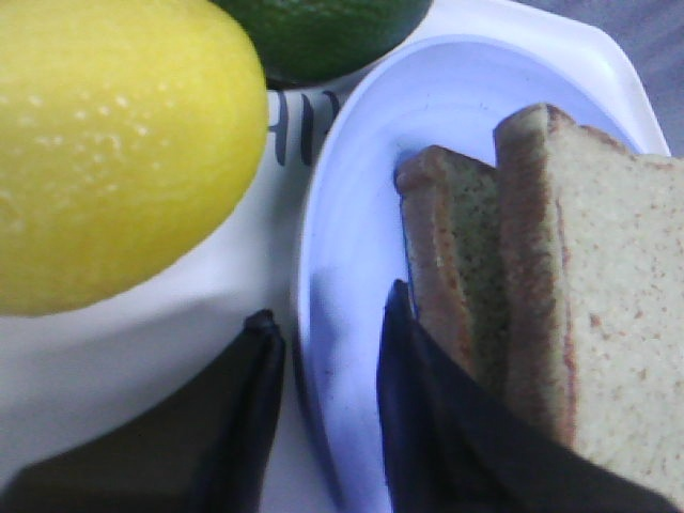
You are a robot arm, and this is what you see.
Input: I need the actual distance from the surface at 239,47 to the surface at 139,86, not the on-screen one.
a) 0.040 m
b) 0.025 m
Output: b)
Input: I need the actual distance from the surface at 171,350 to the surface at 528,254, not the on-screen one.
a) 0.097 m
b) 0.191 m
Output: a)
Input: I need the actual distance from the surface at 566,83 to the surface at 588,78, not the on-screen one.
a) 0.052 m
b) 0.013 m
c) 0.106 m
d) 0.026 m
Output: c)
Input: Quick one: depth of the surface at 43,363?
a) 0.183 m
b) 0.118 m
Output: b)
Input: For this image, is the surface at 139,86 less than 0.17 m away from the camera?
a) No
b) Yes
Output: b)
Input: What's the distance from my viewpoint to the surface at 528,254?
a) 0.143 m
b) 0.076 m
Output: a)
Input: What's the z-distance of the surface at 171,350 from the camera?
a) 0.275 m
b) 0.065 m
c) 0.134 m
Output: c)
